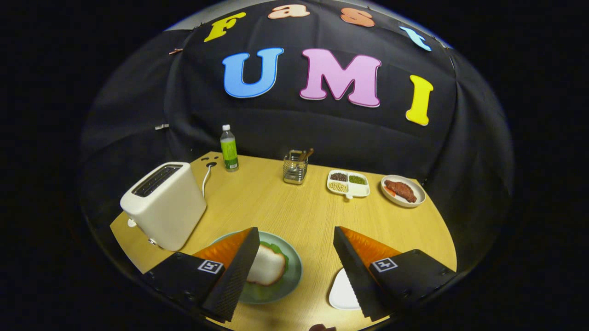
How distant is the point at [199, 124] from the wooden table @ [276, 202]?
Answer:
76.2 centimeters
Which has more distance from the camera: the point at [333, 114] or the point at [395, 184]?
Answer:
the point at [333, 114]
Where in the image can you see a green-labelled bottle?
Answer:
[229, 149]
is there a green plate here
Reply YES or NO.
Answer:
YES
